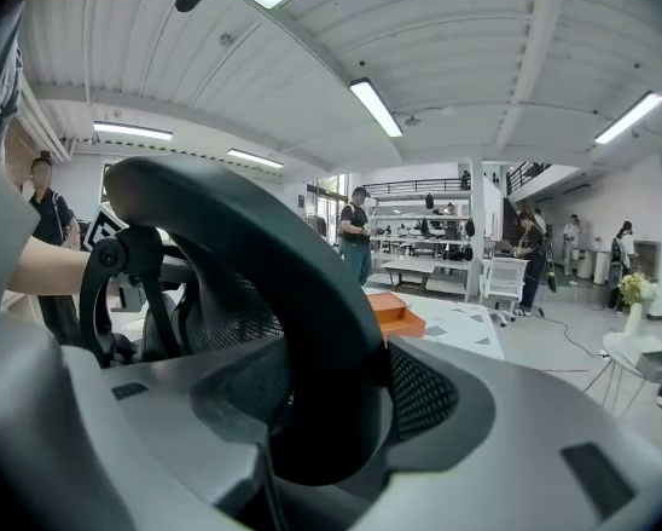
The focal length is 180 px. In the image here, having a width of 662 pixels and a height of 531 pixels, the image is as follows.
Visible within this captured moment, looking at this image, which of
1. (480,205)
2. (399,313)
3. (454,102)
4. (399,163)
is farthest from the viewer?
(399,163)

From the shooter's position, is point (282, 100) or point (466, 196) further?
point (466, 196)

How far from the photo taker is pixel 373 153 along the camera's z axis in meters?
3.526

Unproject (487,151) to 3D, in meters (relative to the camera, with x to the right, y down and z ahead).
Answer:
(2.883, -2.060, 2.291)

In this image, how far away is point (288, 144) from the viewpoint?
323.7 centimetres

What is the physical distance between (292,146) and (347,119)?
1231mm

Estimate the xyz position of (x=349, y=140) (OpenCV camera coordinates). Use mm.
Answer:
(340, -2417, 3055)

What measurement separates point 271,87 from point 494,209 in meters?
5.968

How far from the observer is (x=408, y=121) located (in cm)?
172.1

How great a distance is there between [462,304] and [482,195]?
305.7 centimetres

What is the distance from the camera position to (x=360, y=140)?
301.1 centimetres

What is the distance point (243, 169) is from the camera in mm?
4257

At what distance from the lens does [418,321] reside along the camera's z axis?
1.909ft

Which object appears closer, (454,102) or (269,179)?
(454,102)

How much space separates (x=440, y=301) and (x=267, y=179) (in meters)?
5.234

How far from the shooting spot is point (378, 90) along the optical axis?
62.12 inches

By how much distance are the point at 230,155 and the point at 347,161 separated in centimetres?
285.5

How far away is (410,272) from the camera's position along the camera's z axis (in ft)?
7.277

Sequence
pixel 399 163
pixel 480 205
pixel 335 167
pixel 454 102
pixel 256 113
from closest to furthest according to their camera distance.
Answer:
pixel 454 102 → pixel 256 113 → pixel 480 205 → pixel 399 163 → pixel 335 167

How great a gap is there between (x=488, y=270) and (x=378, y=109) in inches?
104.35

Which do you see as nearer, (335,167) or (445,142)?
(445,142)

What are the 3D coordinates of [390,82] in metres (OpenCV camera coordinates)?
(0.658, -2.082, 1.429)

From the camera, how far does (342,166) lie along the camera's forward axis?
163.60 inches
